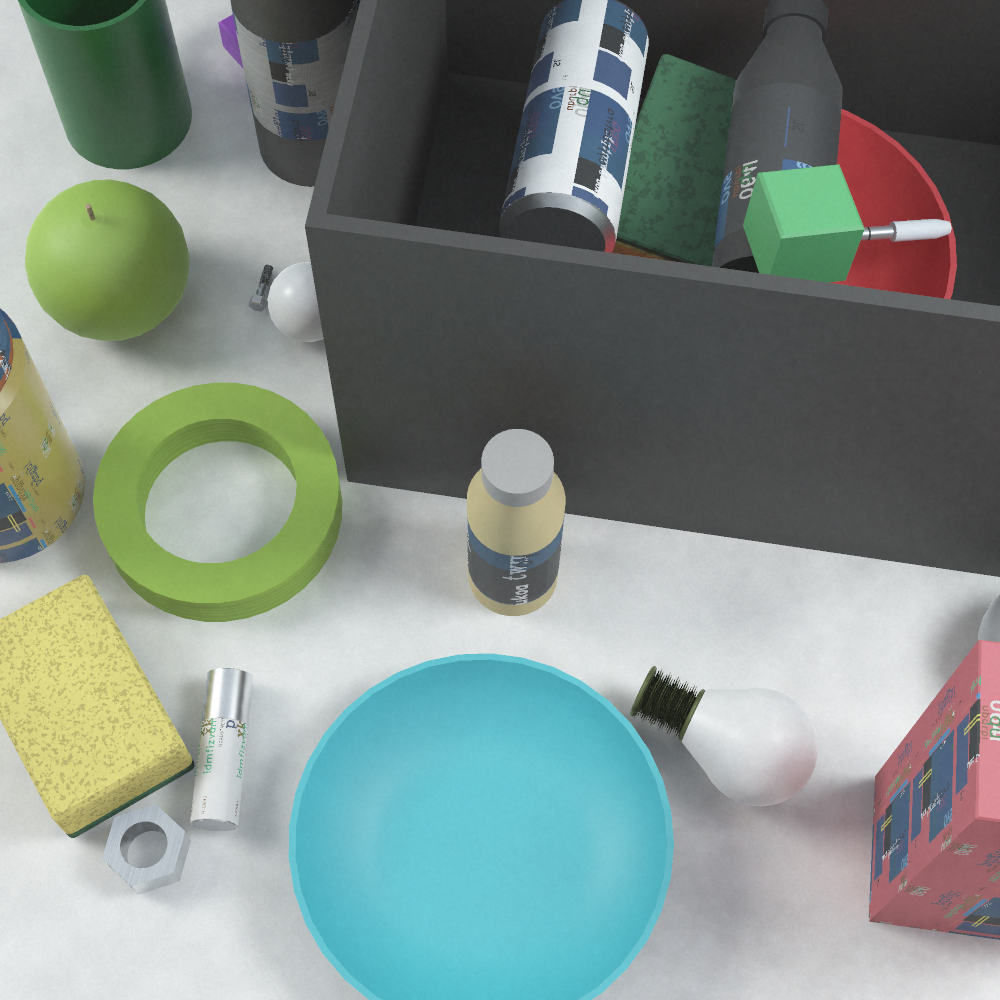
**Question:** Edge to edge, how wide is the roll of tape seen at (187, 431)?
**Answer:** 114 millimetres

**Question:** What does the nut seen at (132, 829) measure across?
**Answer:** 40 millimetres

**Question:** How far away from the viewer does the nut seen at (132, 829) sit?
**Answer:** 745 millimetres

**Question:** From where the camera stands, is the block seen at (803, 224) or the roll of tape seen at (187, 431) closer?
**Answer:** the block

